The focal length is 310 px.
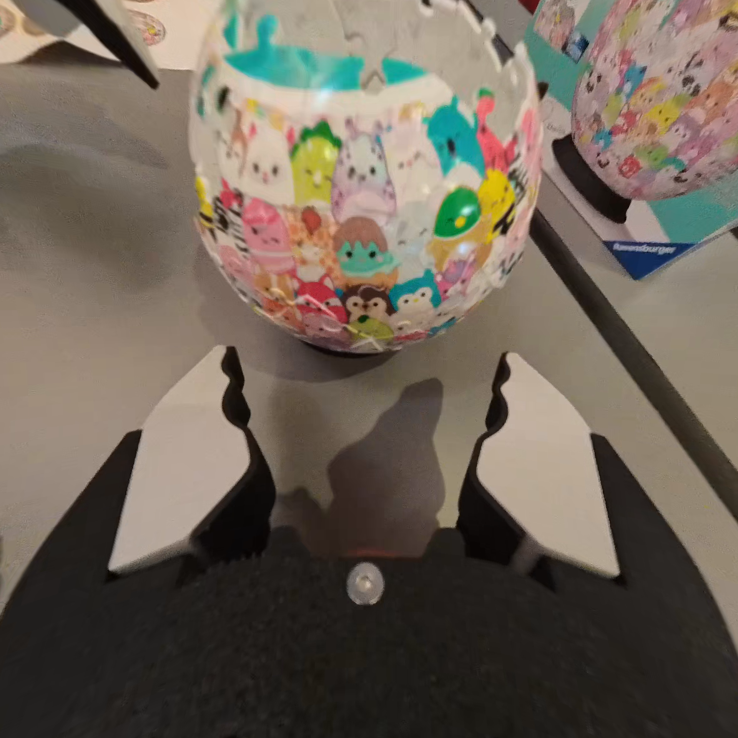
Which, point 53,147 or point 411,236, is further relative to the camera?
point 53,147

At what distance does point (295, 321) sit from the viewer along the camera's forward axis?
4.05 inches

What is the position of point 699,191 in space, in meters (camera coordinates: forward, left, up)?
(0.179, -0.191, 0.102)

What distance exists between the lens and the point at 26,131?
19.5 centimetres

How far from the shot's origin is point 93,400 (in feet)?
0.492

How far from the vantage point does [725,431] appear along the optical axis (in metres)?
0.194

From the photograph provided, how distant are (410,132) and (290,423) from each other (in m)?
0.132

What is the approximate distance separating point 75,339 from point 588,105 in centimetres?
34.3

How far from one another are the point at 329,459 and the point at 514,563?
10.6 centimetres

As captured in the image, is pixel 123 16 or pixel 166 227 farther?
pixel 166 227

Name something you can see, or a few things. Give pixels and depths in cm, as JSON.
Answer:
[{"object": "puzzle box", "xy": [639, 140], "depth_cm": 19.4}]

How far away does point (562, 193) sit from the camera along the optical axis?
248mm

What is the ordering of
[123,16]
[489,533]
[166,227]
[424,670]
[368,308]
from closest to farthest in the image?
[424,670]
[489,533]
[368,308]
[123,16]
[166,227]

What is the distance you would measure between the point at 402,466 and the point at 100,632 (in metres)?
0.128

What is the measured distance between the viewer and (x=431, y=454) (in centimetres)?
16.5

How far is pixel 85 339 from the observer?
0.159 meters

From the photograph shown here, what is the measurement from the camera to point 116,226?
18.3 cm

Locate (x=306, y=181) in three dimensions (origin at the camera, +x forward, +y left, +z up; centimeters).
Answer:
(7.2, 1.4, 4.3)
